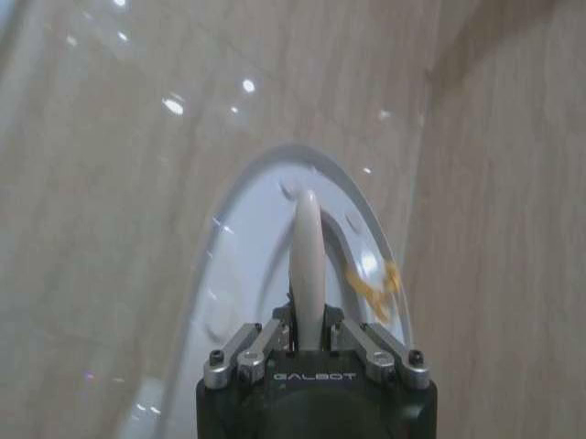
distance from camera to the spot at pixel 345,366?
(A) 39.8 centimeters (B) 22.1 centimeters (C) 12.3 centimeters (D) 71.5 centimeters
(C)
